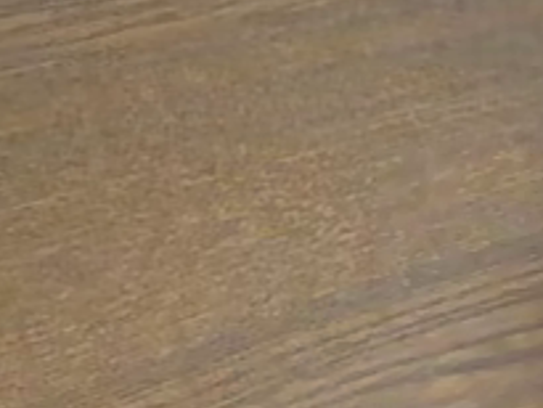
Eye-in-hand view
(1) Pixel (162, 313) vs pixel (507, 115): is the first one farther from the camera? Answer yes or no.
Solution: No
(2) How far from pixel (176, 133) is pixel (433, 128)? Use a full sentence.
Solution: The segment joining pixel (433, 128) and pixel (176, 133) has a length of 104 millimetres.
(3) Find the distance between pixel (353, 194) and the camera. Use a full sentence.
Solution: The camera sees pixel (353, 194) at a depth of 342 millimetres.
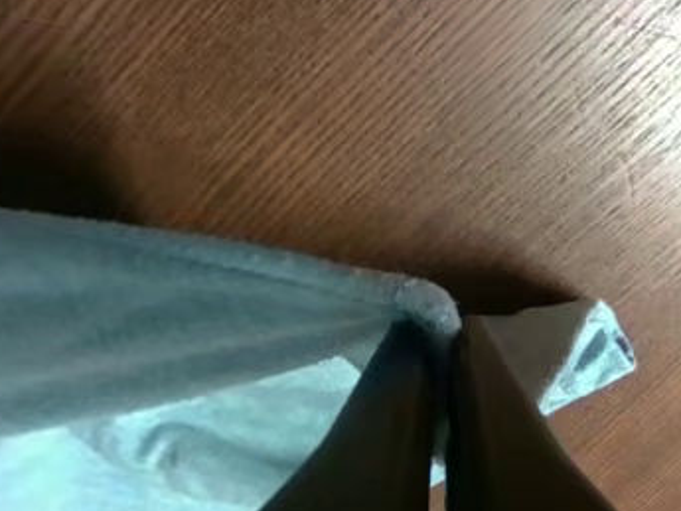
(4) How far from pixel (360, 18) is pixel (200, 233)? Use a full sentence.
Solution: The segment joining pixel (200, 233) and pixel (360, 18) has a length of 64 millimetres.
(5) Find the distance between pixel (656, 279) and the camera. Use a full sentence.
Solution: The camera sees pixel (656, 279) at a depth of 187 millimetres.
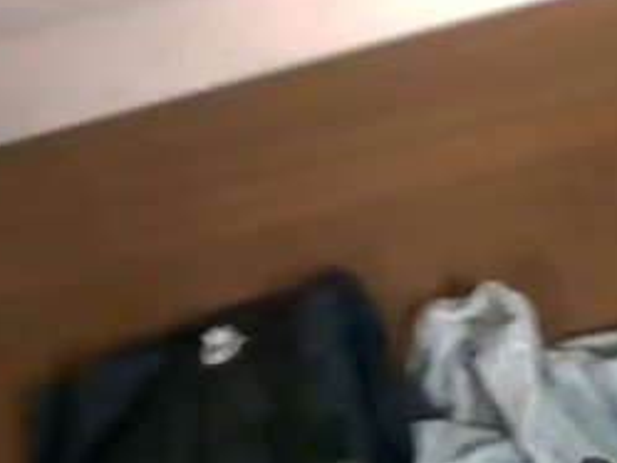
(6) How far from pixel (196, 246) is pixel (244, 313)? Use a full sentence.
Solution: The segment joining pixel (244, 313) and pixel (196, 246) has a length of 85 millimetres.
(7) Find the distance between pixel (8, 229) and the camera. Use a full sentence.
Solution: The camera sees pixel (8, 229) at a depth of 740 millimetres.
